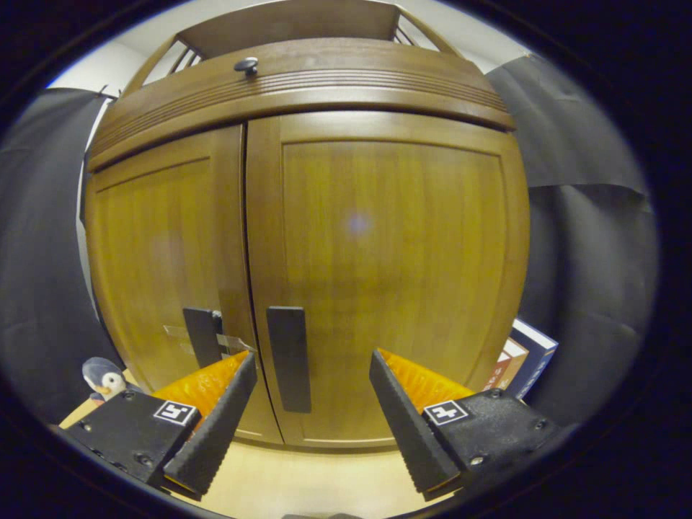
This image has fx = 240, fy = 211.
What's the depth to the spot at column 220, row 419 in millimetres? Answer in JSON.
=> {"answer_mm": 65}
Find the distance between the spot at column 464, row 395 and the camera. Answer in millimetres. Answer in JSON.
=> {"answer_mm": 83}
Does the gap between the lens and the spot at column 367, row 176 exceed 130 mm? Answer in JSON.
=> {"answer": true}
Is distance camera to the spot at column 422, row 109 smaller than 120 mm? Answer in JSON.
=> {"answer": false}
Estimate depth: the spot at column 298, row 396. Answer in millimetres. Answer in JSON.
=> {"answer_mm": 191}
